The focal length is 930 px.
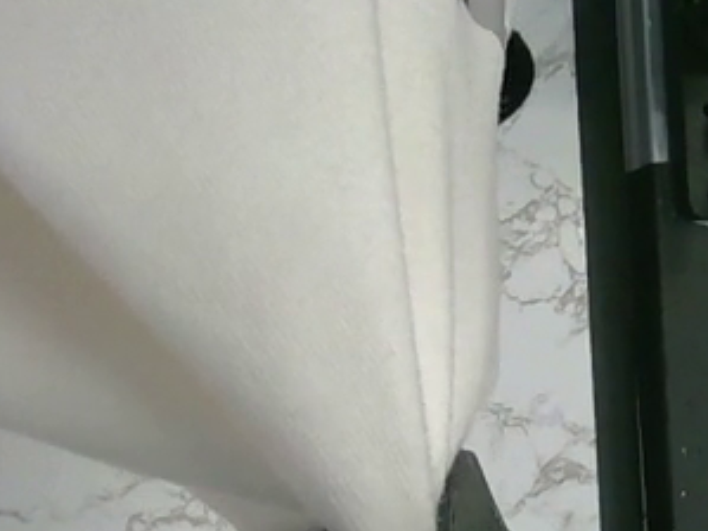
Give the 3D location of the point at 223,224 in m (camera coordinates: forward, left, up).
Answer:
(0.097, 0.013, 0.004)

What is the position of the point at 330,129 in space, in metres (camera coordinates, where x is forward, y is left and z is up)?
(0.097, 0.002, 0.014)

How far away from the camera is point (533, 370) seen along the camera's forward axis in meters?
0.387

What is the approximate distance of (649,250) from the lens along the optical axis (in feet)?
1.373

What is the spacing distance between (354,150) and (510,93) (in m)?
0.310

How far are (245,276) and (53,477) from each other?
0.244m

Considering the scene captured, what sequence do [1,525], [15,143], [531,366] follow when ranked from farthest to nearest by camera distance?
[531,366] → [1,525] → [15,143]

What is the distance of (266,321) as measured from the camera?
3.83 inches

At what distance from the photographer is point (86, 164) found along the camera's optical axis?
0.096 meters

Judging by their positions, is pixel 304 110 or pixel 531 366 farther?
pixel 531 366

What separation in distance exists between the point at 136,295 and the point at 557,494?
321mm

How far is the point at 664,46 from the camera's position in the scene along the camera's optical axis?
1.395 feet

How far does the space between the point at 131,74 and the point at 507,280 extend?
0.306 metres

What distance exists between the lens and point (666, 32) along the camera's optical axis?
1.392 ft

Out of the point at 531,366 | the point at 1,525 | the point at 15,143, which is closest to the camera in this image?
the point at 15,143

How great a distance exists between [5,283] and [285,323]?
0.034 metres

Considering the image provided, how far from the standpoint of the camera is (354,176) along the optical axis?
97 millimetres

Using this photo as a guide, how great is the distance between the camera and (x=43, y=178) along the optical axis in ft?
0.314

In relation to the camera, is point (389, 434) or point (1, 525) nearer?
point (389, 434)

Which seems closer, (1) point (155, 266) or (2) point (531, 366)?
(1) point (155, 266)

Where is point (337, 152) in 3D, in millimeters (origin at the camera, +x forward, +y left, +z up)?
(97, 2, 11)

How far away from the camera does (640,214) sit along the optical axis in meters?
0.422

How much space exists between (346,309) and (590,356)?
32.1 cm
